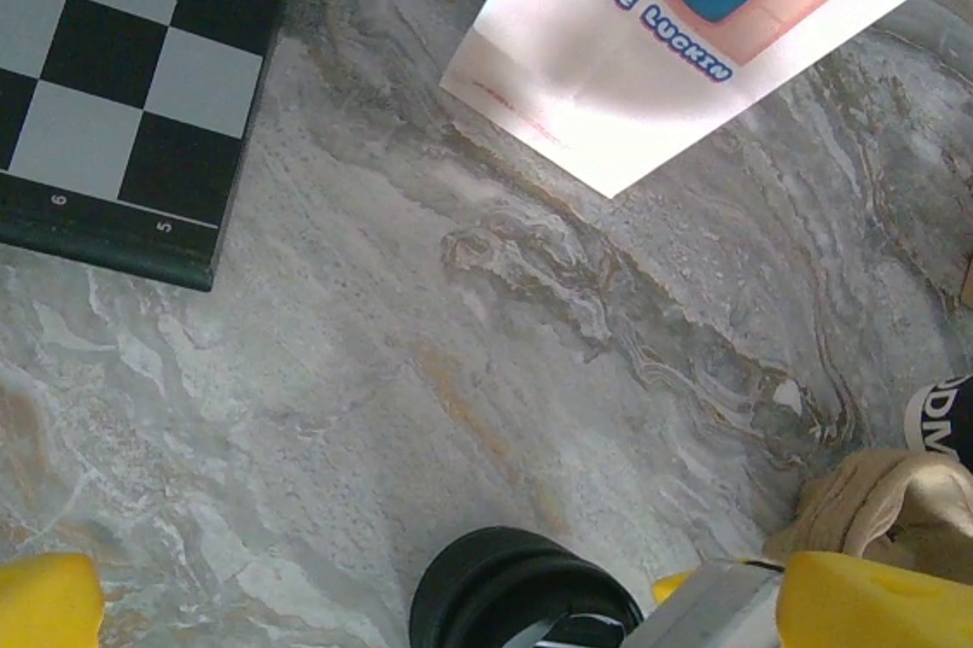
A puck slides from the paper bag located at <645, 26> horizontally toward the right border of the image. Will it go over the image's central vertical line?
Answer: no
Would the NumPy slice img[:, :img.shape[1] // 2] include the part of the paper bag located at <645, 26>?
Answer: no
